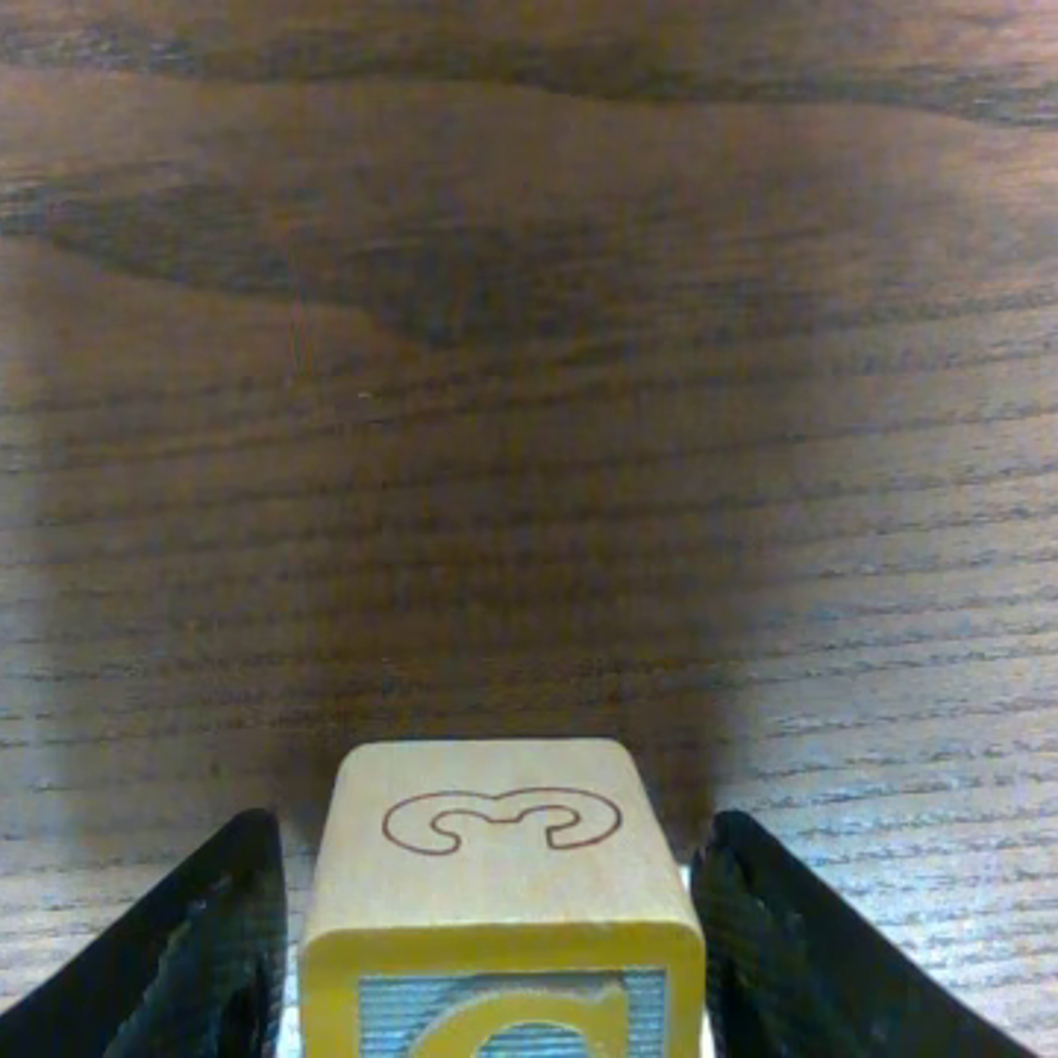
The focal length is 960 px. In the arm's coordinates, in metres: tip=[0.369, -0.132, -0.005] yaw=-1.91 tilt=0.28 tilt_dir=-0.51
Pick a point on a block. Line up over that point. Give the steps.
Block: pixel (506, 941)
Going straight down, the gripper lands at: (473, 867)
Error right in the picture ~ 0.001 m
Error up in the picture ~ 0.008 m (as if seen from straight overhead; perspective puts the point's pixel below the landing spot)
Picture right, in the arm's axes = (cos(yaw), sin(yaw)) = (cos(-1.91), sin(-1.91)) = (-0.333, -0.943)
Picture up, in the arm's axes = (-sin(yaw), cos(yaw)) = (0.943, -0.333)
Move = error right * picture right + error up * picture up = 0.001 * (-0.333, -0.943) + 0.008 * (0.943, -0.333) = (0.007, -0.004) m
New position = tip + move = (0.369, -0.132) + (0.007, -0.004) = (0.376, -0.136) m
Length of the move = sqrt(0.007**2 + (-0.004)**2) = 0.008 m
Lined up to begin with (within 0.02 m)? 0.008 < 0.02, so yes
